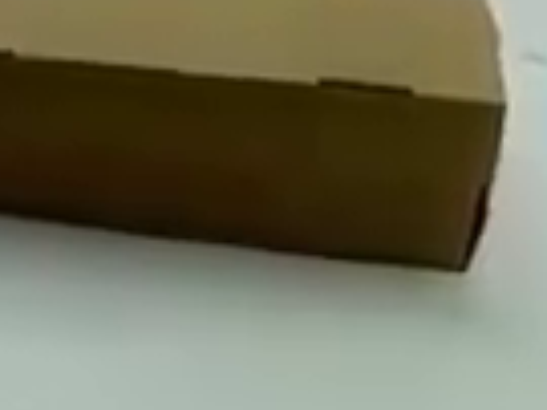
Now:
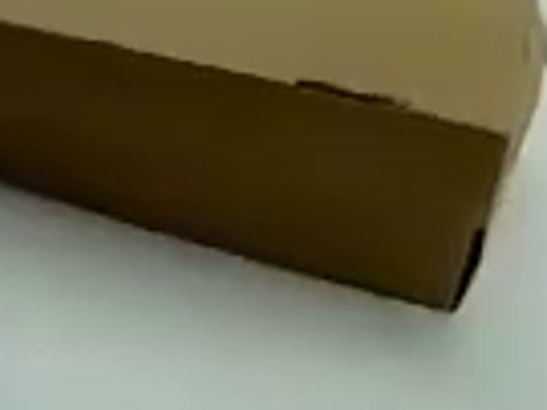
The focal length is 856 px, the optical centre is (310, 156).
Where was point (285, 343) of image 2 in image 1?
[325, 317]
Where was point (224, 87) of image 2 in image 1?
[244, 93]
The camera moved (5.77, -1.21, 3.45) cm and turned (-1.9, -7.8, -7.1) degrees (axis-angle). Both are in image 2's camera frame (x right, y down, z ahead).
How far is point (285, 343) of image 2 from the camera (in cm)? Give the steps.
Same point in image 1: (325, 317)
Lens distortion: small
With the camera's turn undone = (325, 317) rotated by (1.9, 7.8, 7.1) degrees = (423, 297)
Disparity in x = 423 - 285 = 138 px
Pixels from centre = 423 - 310 = 113 px
Depth = (focal length * move right - pixels from centre * move ahead) / disparity = (856 * 5.77 - 113 * 3.45) / 138 = (4939.12 - 389.85) / 138 = 4549.27 / 138 = 33.0 cm
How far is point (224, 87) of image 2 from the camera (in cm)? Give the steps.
Same point in image 1: (244, 93)
Lens distortion: small
With the camera's turn undone = (244, 93) rotated by (1.9, 7.8, 7.1) degrees = (370, 64)
Disparity in x = 370 - 224 = 146 px
Pixels from centre = 370 - 310 = 60 px
Depth = (focal length * move right - pixels from centre * move ahead) / disparity = (856 * 5.77 - 60 * 3.45) / 146 = (4939.12 - 207) / 146 = 4732.12 / 146 = 32.4 cm
